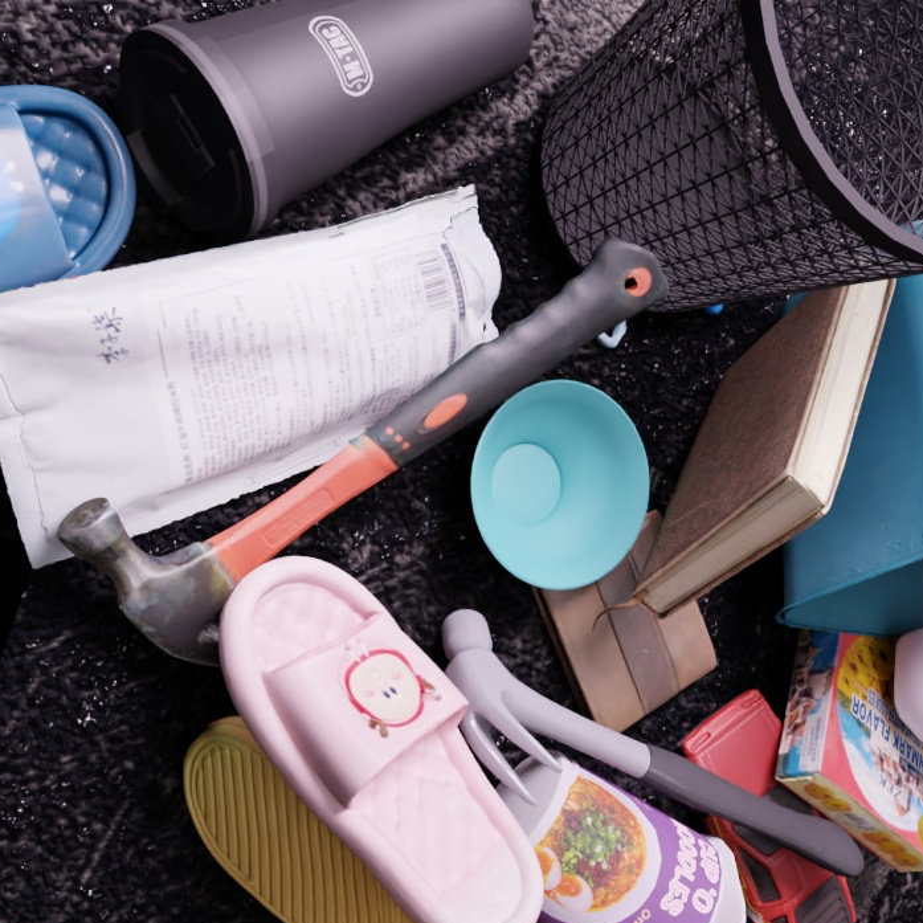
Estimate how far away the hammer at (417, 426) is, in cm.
63.6
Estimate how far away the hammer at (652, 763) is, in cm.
71.7
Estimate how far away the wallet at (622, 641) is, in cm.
76.9
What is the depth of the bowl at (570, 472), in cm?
72.4
